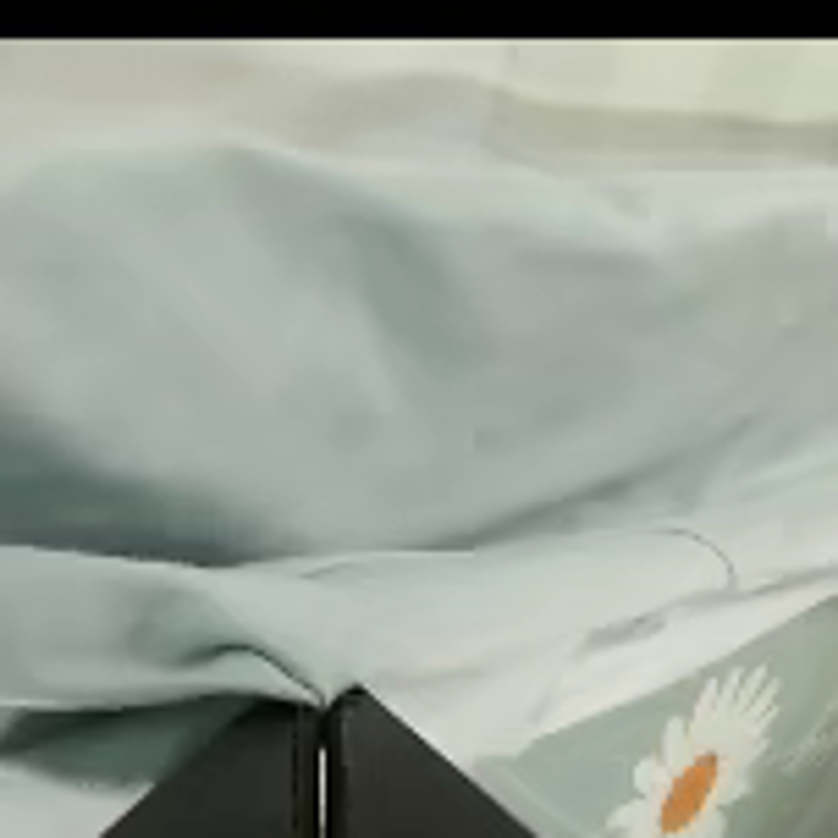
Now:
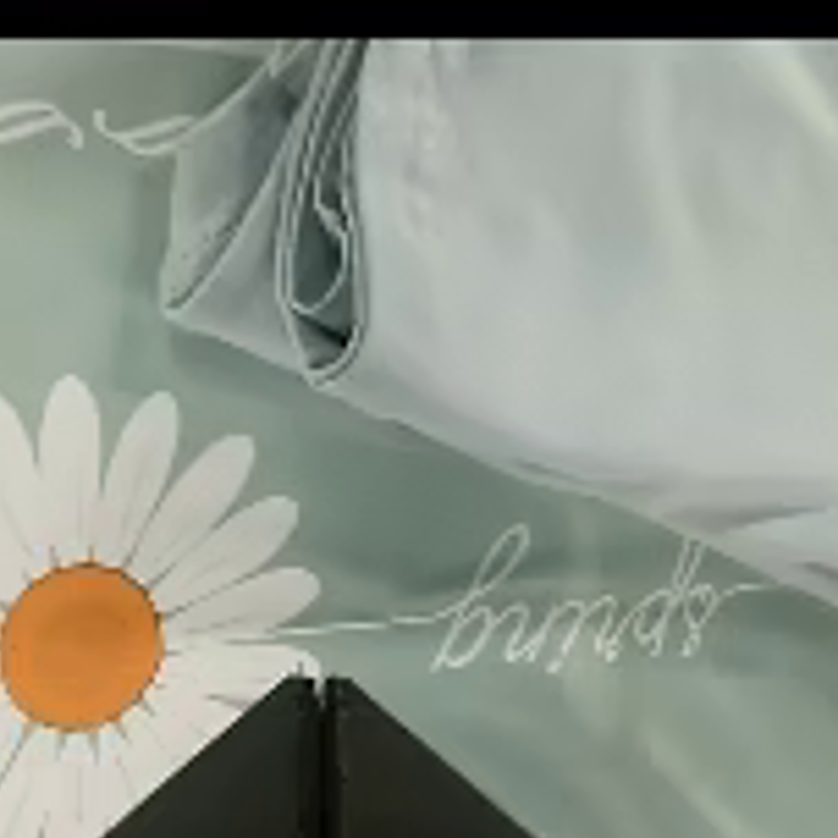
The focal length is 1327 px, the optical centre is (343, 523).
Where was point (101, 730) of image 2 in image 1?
out of view
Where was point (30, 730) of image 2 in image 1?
out of view
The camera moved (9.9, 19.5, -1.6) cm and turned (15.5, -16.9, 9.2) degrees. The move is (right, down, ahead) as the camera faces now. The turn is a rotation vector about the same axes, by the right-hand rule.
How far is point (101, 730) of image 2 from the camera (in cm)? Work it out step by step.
Same point in image 1: out of view, so can't triangulate
Estimated depth ≈ 30.0 cm
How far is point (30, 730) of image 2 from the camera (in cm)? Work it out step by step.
Same point in image 1: out of view, so can't triangulate
Estimated depth ≈ 29.3 cm
